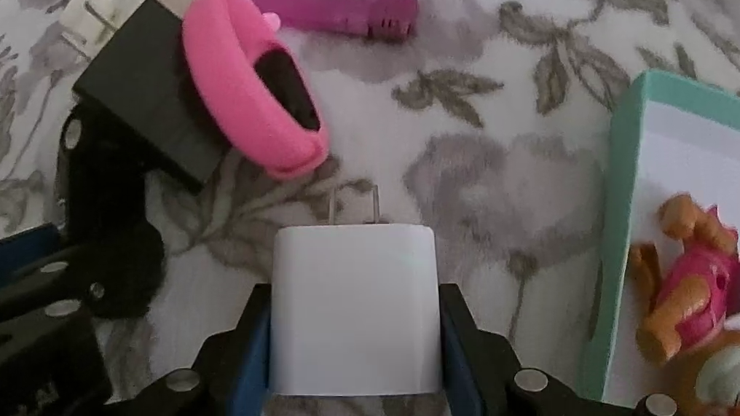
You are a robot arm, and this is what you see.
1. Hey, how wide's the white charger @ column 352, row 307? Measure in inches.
Something like 1.6 inches.
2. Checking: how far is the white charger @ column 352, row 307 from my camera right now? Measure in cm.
That's 10.0 centimeters.
